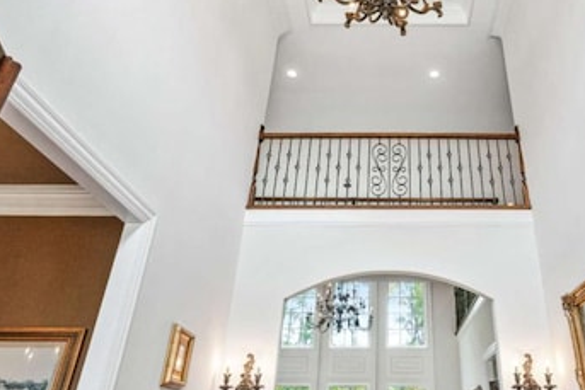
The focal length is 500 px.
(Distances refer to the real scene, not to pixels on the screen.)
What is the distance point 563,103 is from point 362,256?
2.35 meters

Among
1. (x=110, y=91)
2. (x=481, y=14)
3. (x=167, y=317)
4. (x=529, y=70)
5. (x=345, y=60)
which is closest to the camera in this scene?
(x=110, y=91)

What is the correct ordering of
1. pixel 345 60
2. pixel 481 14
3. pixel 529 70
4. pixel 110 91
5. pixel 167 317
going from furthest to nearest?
1. pixel 345 60
2. pixel 481 14
3. pixel 529 70
4. pixel 167 317
5. pixel 110 91

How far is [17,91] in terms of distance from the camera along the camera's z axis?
2.04m

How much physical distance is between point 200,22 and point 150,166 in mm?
1309

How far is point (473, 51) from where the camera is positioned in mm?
6360

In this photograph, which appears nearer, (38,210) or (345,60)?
(38,210)

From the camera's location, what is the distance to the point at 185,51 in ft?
11.9

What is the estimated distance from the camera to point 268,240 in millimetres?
5196

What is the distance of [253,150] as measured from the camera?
5643 millimetres

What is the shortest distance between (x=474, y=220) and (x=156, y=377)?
10.2 feet

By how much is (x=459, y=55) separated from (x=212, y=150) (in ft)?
12.8

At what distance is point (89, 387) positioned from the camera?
282cm

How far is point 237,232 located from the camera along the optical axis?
510 cm

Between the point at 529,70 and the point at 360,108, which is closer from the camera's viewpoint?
the point at 529,70

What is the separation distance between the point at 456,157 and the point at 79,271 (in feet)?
15.8

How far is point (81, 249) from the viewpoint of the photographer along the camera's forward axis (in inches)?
145

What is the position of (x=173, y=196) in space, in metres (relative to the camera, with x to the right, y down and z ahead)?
(-0.75, 0.00, 3.57)

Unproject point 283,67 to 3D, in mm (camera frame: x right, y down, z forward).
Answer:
(-83, -1807, 7141)

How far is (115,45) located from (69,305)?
5.70 feet

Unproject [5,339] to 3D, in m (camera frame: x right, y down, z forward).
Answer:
(-1.69, 0.86, 3.55)

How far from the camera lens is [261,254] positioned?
515 cm

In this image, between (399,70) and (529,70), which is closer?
(529,70)
